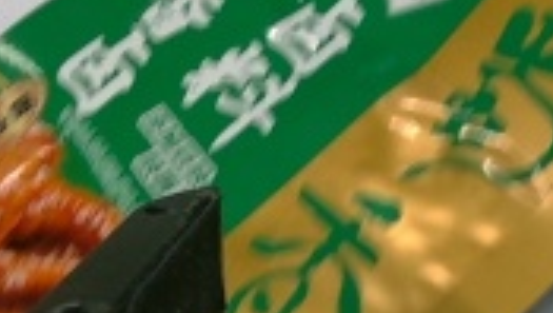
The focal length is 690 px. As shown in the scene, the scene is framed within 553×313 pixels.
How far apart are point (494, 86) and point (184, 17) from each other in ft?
0.284

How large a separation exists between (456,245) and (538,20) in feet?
0.193

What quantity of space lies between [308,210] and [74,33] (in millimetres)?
92

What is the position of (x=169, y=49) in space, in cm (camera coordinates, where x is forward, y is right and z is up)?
(18.9, -2.7, 2.8)

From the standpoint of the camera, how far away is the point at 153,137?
0.176m

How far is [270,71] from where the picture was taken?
0.575 feet

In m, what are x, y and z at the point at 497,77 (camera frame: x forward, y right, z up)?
(0.155, 0.052, 0.018)

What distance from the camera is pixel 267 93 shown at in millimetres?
172

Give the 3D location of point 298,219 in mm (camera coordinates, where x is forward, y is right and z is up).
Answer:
(155, 6, -14)

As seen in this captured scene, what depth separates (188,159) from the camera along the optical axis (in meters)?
0.170

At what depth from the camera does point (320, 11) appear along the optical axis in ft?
0.593

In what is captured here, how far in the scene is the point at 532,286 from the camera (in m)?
0.131

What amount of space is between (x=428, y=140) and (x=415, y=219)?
0.063 feet

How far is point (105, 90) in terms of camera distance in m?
0.189

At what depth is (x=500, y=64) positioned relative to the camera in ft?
0.511

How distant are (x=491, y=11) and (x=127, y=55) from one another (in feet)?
0.315

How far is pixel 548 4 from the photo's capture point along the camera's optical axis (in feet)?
0.516
